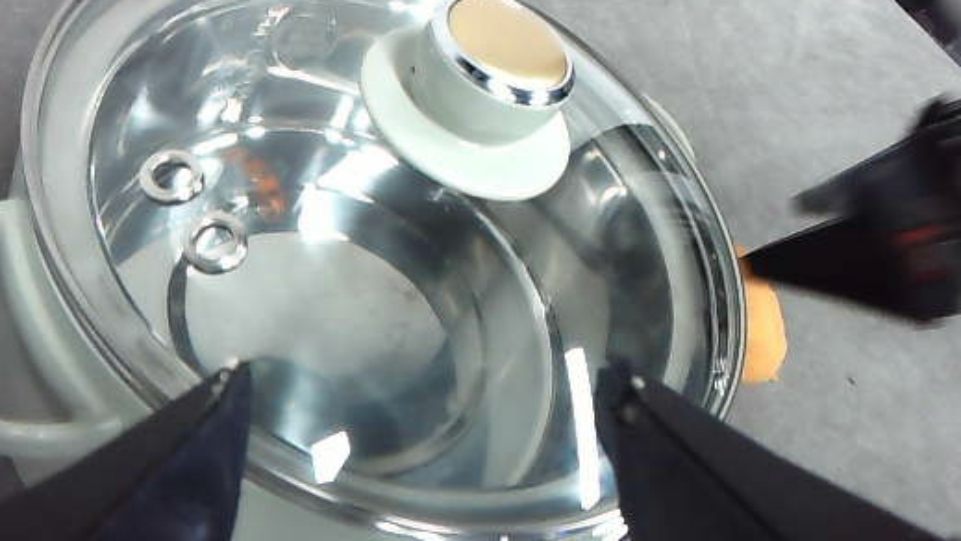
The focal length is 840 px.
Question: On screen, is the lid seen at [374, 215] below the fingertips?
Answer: No.

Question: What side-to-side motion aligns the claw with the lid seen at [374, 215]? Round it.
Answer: Left by 1 inch.

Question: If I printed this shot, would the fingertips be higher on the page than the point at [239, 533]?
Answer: Yes.

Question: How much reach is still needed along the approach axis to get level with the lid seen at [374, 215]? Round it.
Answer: 9 inches.

